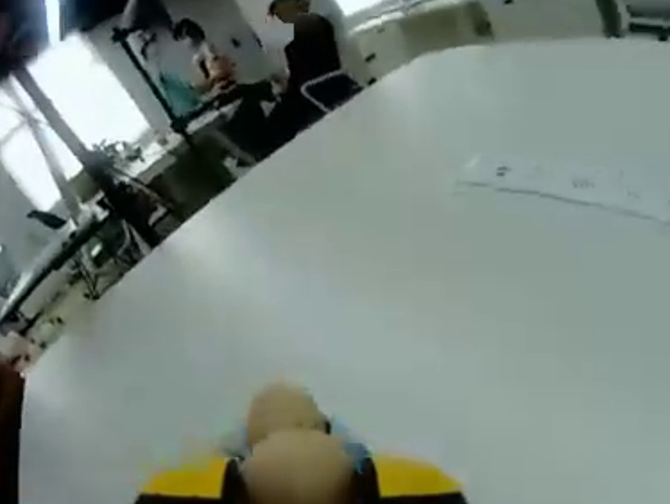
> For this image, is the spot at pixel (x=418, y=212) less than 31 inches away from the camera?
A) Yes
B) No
A
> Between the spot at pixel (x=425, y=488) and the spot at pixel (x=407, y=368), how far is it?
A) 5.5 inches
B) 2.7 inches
A
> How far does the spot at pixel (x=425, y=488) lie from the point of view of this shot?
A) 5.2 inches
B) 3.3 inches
B
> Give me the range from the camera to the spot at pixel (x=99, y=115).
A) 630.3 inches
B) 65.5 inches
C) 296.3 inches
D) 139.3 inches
D
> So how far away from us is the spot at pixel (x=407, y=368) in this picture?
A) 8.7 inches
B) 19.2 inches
A
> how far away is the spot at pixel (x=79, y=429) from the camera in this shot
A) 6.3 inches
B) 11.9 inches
B
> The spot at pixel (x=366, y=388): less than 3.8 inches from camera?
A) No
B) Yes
A
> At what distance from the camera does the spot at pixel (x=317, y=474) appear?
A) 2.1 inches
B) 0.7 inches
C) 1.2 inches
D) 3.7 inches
D
